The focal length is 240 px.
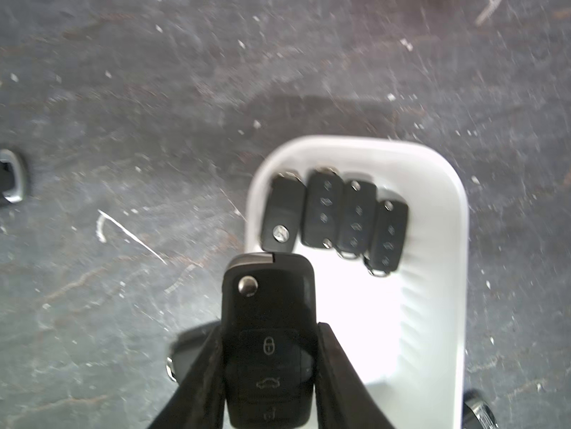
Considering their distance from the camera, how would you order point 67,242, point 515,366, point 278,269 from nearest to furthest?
point 278,269 → point 67,242 → point 515,366

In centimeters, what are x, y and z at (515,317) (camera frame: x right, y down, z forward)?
(25.0, 10.4, 28.2)

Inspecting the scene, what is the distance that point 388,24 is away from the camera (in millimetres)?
236

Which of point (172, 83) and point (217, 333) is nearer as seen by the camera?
point (217, 333)

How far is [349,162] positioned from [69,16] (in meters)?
0.262

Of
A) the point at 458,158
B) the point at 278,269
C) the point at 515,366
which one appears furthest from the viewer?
the point at 515,366

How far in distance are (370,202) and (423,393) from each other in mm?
159

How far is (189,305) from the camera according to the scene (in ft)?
0.704

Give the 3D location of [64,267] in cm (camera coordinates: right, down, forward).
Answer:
(-18.9, 4.2, 19.4)

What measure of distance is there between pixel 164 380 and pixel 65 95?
24.7 cm

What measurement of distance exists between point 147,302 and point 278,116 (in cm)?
19.7

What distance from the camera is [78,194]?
192 millimetres

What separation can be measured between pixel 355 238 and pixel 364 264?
0.028 metres

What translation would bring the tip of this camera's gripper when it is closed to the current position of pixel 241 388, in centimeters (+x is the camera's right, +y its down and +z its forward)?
(-0.9, 0.9, -1.3)

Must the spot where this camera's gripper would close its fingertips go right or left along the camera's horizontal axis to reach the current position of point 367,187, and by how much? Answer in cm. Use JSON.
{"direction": "right", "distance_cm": 7.9}

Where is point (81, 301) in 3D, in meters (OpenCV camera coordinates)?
(-0.176, 0.069, 0.197)

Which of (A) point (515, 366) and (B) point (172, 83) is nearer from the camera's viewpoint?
(B) point (172, 83)

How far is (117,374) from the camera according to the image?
20.6cm

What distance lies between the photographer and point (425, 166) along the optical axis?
19.2 cm

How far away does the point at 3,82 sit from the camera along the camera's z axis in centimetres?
17.7

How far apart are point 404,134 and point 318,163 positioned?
4.17 inches

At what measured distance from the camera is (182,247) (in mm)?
211

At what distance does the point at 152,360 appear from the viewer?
0.211 meters

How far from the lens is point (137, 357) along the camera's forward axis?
208mm

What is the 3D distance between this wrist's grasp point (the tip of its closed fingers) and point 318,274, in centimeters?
14.0

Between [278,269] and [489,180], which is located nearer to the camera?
[278,269]

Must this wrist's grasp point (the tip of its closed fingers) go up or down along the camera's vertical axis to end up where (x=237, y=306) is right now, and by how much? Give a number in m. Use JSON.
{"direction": "up", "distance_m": 0.019}
